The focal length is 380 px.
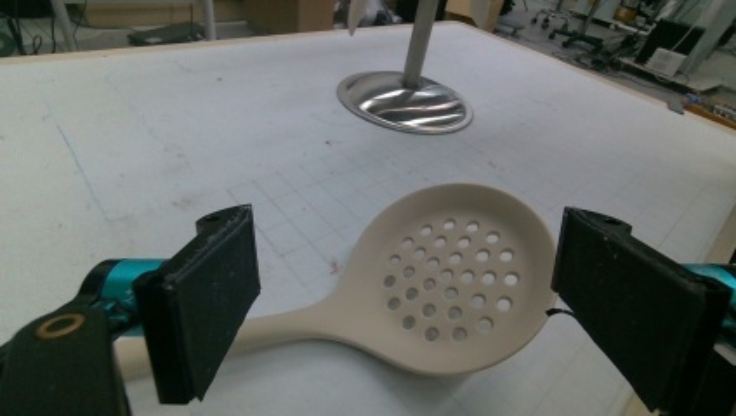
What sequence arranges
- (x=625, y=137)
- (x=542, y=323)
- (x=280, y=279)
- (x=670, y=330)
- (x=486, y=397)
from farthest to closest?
(x=625, y=137), (x=280, y=279), (x=486, y=397), (x=542, y=323), (x=670, y=330)

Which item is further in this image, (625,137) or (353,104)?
(625,137)

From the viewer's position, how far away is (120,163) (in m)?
0.262

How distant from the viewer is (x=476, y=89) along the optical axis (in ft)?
1.557

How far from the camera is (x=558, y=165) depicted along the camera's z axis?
1.165ft

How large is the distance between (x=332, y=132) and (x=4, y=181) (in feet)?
0.743

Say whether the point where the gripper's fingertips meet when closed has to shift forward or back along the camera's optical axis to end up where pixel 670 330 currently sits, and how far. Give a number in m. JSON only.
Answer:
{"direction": "back", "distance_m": 0.051}

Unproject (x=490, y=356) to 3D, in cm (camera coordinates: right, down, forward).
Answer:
(5.0, 6.2, 15.5)

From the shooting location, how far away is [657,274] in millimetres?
65

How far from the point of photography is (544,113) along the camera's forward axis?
445 mm

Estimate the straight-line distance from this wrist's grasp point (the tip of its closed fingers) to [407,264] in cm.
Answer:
9.6

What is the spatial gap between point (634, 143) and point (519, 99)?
13.6 centimetres

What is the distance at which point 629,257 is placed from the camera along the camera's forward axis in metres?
0.073

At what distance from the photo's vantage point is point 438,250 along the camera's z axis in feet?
0.668

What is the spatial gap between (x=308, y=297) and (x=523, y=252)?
0.113 metres

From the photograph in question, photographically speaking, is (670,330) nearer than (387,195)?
Yes

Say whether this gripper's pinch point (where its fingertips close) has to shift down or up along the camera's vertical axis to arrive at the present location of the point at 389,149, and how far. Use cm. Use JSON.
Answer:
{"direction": "up", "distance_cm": 5.8}

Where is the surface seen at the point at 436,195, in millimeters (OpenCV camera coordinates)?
(39, -7, 215)

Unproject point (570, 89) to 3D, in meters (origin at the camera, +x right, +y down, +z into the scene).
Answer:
(0.285, -0.168, 0.530)

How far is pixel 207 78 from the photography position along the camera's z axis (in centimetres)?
38.5

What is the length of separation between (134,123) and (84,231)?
0.124 meters

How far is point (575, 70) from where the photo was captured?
61.4cm

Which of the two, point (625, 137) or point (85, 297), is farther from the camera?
point (625, 137)

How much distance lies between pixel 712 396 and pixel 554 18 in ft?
14.644

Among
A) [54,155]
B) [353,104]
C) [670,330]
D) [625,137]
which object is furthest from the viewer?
[625,137]

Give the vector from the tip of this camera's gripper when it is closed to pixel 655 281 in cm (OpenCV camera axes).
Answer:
(4.1, 0.6, -4.8)

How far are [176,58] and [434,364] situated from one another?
418 mm
